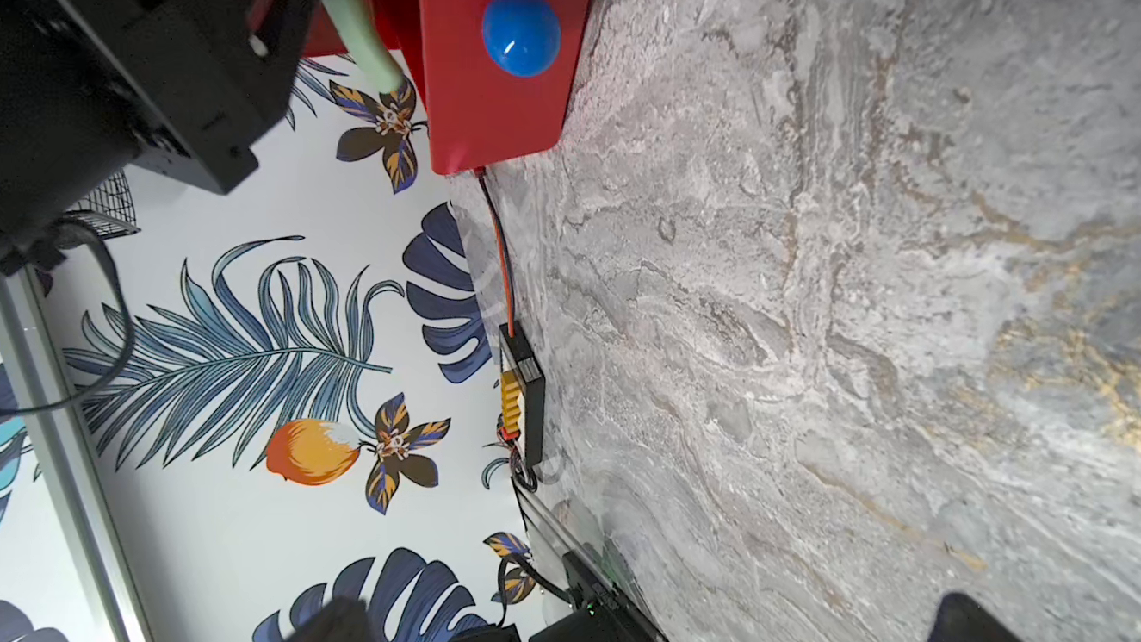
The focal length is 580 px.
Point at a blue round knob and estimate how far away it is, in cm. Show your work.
Location: (521, 22)
Edge pixels: (490, 56), (551, 9)
Apparent span = √((551 − 490)² + (56 − 9)²) = 77 px
Physical span ≈ 2.7 cm
Distance from the camera = focal length × physical span ÷ apparent span = 580 × 2.7 ÷ 77 = 20.3 cm
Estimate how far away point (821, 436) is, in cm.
19.1
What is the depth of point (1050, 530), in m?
0.130
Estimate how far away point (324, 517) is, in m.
0.637
